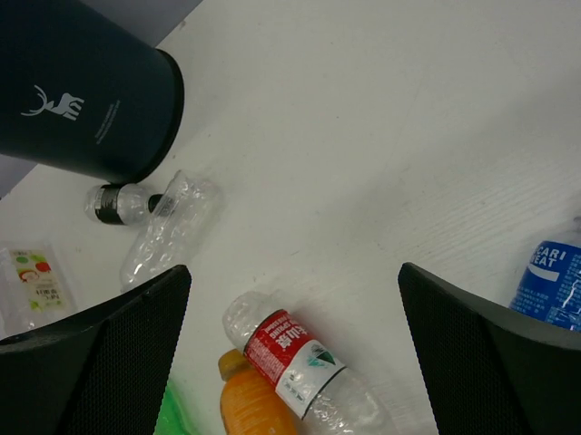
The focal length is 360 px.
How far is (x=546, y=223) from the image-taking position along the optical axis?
28.8 centimetres

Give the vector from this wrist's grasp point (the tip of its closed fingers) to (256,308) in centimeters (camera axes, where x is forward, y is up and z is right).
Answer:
(21.0, -6.8, -4.0)

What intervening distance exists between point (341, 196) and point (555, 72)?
0.215m

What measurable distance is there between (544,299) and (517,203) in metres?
0.095

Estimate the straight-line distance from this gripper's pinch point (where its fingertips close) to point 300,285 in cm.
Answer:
24.9

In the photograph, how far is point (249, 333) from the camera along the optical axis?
0.348 meters

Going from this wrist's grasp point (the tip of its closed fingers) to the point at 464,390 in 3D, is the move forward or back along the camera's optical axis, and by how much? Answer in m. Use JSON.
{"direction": "back", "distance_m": 0.056}

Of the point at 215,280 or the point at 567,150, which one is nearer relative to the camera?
the point at 567,150

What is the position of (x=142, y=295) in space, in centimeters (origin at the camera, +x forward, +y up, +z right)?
(10.7, -2.2, -4.7)

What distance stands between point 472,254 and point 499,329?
0.258 meters

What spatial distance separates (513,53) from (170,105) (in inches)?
16.68

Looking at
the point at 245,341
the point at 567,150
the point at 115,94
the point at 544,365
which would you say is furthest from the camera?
the point at 115,94

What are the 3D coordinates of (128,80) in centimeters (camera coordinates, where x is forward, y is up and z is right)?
(45.1, 18.3, -21.6)

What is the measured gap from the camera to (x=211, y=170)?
0.483m

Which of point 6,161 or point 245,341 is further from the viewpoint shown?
point 6,161

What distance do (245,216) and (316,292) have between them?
0.133 m

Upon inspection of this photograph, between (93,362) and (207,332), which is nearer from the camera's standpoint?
(93,362)

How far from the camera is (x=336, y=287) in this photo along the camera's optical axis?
1.222 feet

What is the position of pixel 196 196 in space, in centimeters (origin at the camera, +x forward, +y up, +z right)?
(45.4, 3.4, -12.9)

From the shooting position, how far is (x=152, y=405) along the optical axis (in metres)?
0.112

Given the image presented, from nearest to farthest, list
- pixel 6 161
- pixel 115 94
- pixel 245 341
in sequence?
pixel 245 341
pixel 115 94
pixel 6 161

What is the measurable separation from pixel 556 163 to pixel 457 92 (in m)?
0.107

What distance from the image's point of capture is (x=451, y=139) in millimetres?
334

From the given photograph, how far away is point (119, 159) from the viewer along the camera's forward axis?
49.6 centimetres

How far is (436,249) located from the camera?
0.328 m

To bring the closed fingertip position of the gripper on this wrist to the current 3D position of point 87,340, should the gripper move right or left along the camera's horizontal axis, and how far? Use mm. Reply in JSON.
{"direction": "left", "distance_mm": 45}

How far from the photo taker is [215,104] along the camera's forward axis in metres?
0.494
